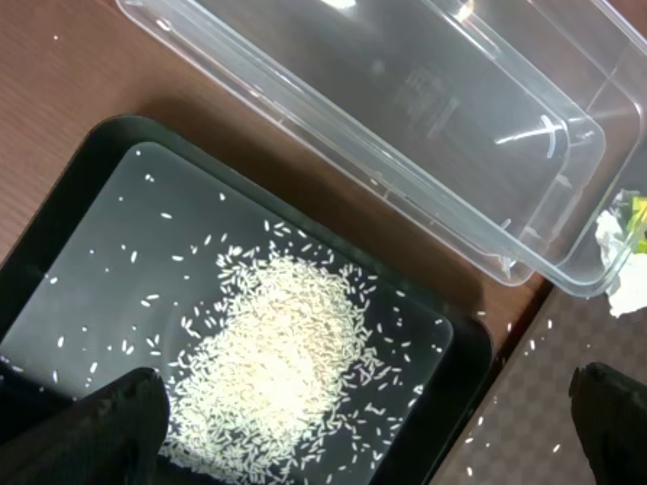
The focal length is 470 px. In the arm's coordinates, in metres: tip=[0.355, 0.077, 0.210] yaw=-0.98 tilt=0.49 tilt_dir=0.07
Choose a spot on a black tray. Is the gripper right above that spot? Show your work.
Black tray: pixel (67, 290)
Spot straight below the gripper: (276, 265)
Offset right in the image ≈ -0.122 m
Offset up in the image ≈ -0.012 m
Image right, in the arm's axes = (cos(yaw), sin(yaw)) = (cos(-0.98), sin(-0.98)) = (0.557, -0.830)
Image up, in the arm's axes = (-sin(yaw), cos(yaw)) = (0.830, 0.557)
Move = offset right · image right + offset up · image up = -0.122 · (0.557, -0.830) + (-0.012) · (0.830, 0.557) = (-0.078, 0.095) m
Goal = tip + move = (0.355, 0.077) + (-0.078, 0.095) = (0.277, 0.172) m
Length of the move = √((-0.078)² + 0.095²) = 0.123 m
Lined up (within 0.02 m)? 0.123 ≥ 0.02, so no
